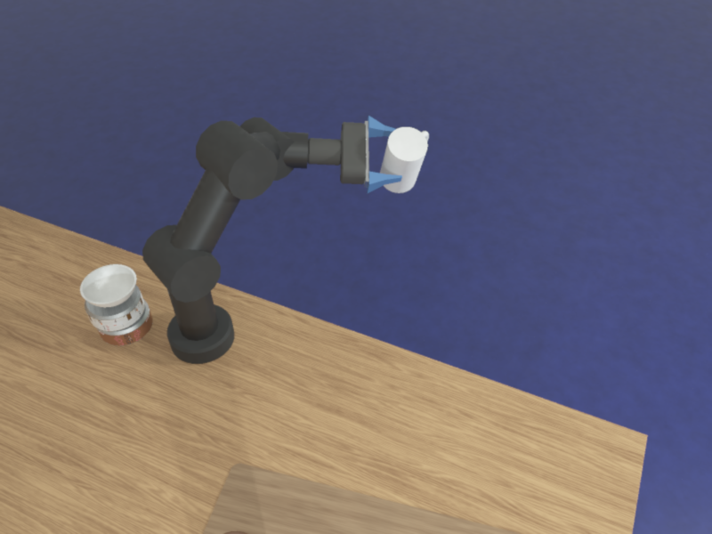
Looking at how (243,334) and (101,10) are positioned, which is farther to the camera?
(101,10)

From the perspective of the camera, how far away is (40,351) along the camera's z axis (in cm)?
101.5

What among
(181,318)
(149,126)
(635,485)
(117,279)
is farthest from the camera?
(149,126)

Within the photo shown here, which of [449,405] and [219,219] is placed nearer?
[219,219]

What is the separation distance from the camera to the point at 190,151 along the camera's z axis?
111.31 inches

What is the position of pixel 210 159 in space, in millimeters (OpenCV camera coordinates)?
(-191, -141, 842)

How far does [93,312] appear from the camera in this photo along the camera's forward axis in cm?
97.8

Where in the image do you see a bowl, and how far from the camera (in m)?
(109, 286), 1.012 m

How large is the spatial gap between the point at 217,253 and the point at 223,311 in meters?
1.385

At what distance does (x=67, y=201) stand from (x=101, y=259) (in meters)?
1.612

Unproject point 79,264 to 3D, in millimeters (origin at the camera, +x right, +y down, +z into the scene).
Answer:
(-496, -4, 1151)

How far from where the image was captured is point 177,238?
872 millimetres

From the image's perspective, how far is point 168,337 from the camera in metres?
0.991

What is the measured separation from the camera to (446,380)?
97.0cm

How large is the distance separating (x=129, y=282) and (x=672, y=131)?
2.695 meters

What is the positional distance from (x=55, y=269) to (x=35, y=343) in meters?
0.170

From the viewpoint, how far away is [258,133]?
0.978 meters

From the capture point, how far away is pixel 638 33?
3.606 metres
